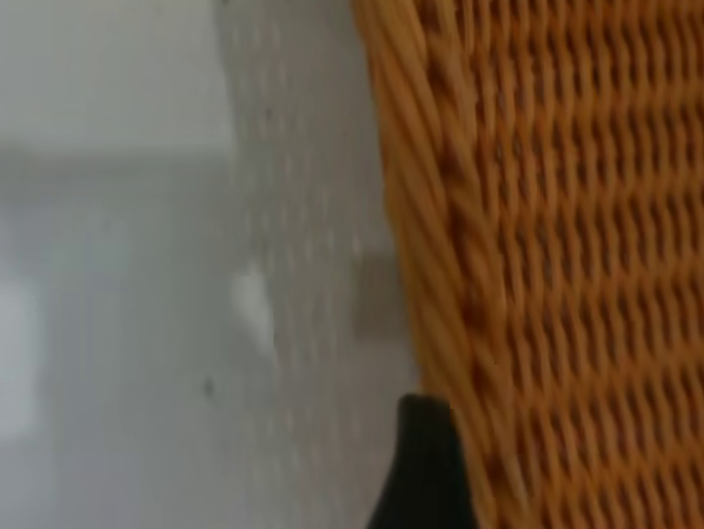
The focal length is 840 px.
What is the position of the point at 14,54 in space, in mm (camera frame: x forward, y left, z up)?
(211, 84, 53)

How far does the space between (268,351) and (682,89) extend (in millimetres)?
134

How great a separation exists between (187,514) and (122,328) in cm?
5.1

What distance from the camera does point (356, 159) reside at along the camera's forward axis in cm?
23.4

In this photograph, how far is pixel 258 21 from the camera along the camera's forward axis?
9.00 inches

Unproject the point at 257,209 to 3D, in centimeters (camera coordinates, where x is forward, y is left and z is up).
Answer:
(22.7, 2.5, 1.5)

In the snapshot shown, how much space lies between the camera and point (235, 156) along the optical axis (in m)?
0.226

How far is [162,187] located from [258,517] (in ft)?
0.298

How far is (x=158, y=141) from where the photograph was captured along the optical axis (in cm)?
22.0

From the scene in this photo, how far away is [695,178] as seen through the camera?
23.6 centimetres

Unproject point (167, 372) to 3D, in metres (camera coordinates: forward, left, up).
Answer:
(0.219, 0.048, -0.028)

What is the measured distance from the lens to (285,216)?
229 mm

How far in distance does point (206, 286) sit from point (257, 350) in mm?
22

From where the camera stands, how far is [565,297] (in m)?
0.225

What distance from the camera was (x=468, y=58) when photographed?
0.219 m

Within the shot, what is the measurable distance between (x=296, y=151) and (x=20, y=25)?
0.250ft

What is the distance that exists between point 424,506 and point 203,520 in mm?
139

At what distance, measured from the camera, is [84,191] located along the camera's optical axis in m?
0.214
